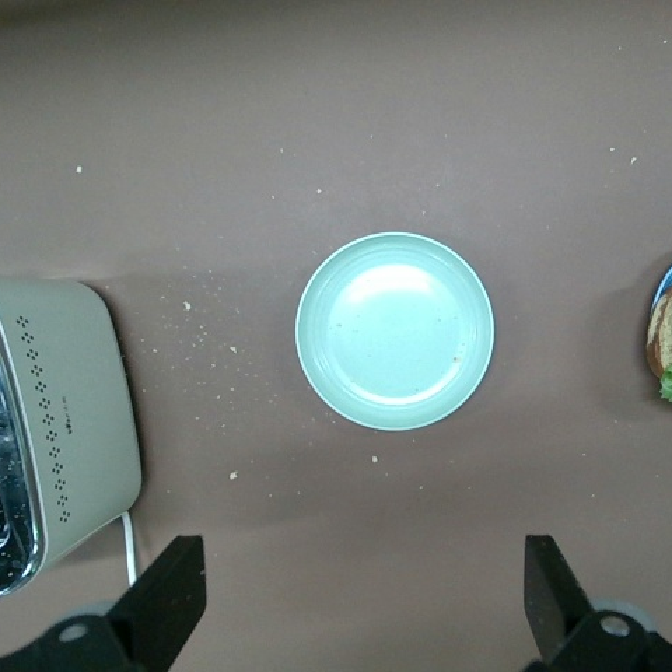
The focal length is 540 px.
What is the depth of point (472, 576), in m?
0.58
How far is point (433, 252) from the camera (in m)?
0.54
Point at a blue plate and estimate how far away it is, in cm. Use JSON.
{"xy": [394, 314], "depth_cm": 55.8}
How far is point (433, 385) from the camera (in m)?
0.56
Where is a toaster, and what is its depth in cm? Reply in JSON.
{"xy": [42, 440], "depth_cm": 41.3}
